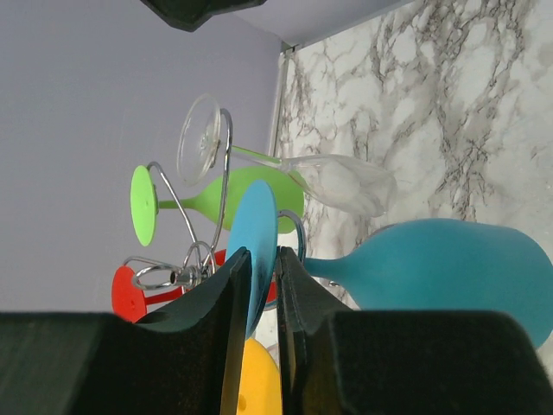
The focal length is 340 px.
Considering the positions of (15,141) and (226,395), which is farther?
(15,141)

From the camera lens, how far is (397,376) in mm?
30

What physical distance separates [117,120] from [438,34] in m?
0.504

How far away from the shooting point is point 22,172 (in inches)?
18.41

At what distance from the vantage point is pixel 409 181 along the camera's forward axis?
48.4 cm

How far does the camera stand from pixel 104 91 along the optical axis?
0.530m

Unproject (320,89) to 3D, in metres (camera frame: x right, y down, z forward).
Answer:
(0.077, -0.232, 0.640)

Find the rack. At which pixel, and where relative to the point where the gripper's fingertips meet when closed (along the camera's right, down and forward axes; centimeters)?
(186,275), offset (-6.2, 2.8, 10.1)

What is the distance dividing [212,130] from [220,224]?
6.8cm

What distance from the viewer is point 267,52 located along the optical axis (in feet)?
2.406

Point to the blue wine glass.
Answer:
[449,277]

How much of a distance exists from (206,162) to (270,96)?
21.73 inches

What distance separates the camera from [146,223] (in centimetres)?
31.2

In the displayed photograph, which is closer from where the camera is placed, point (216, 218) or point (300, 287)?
point (300, 287)

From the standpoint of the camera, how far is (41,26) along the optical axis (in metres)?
0.472

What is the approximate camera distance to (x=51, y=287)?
0.499 m

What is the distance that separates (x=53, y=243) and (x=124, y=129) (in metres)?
0.207

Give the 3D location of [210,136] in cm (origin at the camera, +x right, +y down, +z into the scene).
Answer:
(-5.0, -5.5, 24.5)

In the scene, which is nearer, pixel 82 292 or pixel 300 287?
pixel 300 287
